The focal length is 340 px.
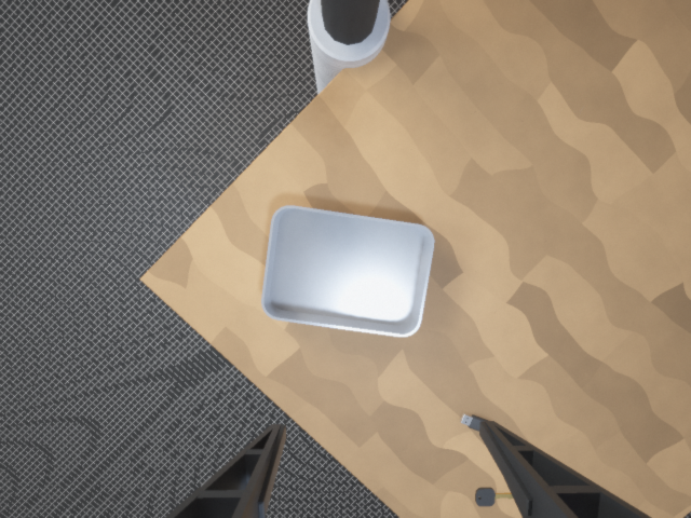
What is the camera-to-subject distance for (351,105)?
393mm

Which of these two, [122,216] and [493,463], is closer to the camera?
[493,463]

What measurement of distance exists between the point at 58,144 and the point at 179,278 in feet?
3.971

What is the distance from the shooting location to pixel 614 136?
405 mm

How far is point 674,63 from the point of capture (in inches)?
15.65

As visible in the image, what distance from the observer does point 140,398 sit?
129.9cm

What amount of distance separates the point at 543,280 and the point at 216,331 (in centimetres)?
41.1

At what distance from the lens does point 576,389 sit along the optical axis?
1.433 feet

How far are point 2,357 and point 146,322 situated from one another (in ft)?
1.822

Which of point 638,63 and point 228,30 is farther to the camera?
point 228,30

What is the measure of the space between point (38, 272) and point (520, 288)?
1.575m

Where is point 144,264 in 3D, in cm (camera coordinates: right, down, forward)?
(-74.3, 2.2, 124.6)

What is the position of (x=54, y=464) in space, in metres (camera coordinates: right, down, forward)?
(-1.135, 0.802, 1.318)

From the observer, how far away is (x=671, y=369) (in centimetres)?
43.8

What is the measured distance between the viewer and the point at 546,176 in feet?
1.336

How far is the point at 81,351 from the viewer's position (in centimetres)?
127.4
